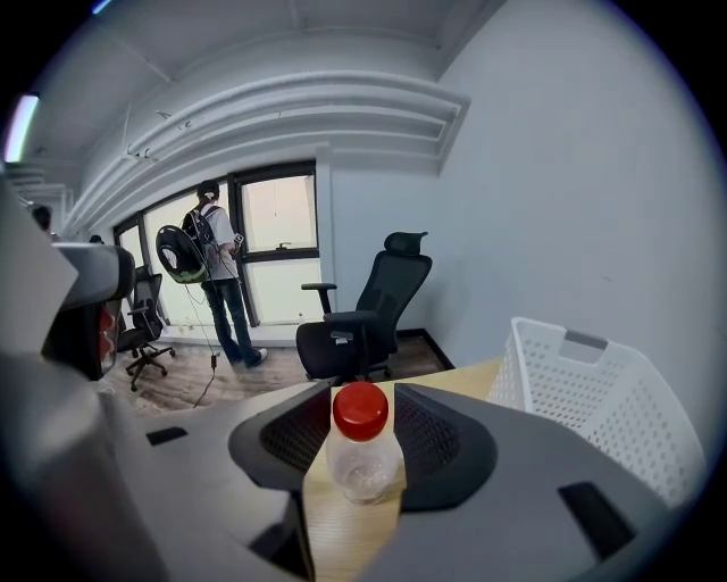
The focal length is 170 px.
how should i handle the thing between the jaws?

grip it gently around its sides so the clear plastic doesn't get crushed.

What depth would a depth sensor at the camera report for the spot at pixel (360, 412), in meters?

0.08m

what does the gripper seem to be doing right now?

it seems to be picking up or placing a small clear bottle on the table.

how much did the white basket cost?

i can't tell its price from the photo.

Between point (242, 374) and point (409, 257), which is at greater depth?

Point (242, 374)

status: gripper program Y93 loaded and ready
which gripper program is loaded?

program Y93

